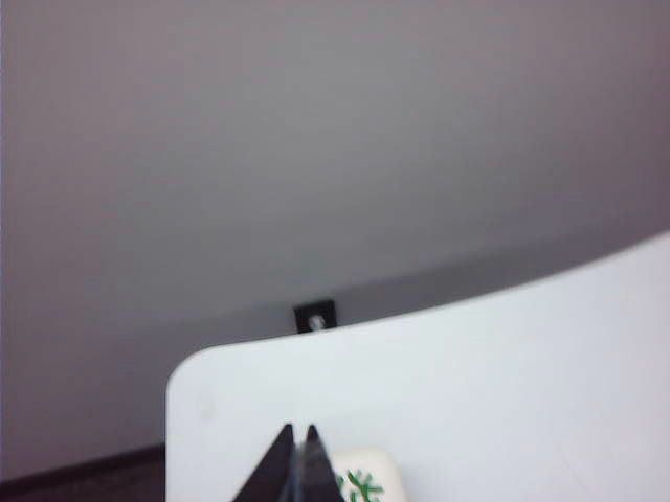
z offset the desk seen at (503, 388) from the foam mahjong seen at (361, 484) - 130 mm.
Euclidean distance the foam mahjong seen at (361, 484) to the point at (90, 92) - 607 mm.
the point at (582, 251) distance to camera - 1131 mm.
the point at (90, 92) depth from viewpoint - 650 mm.
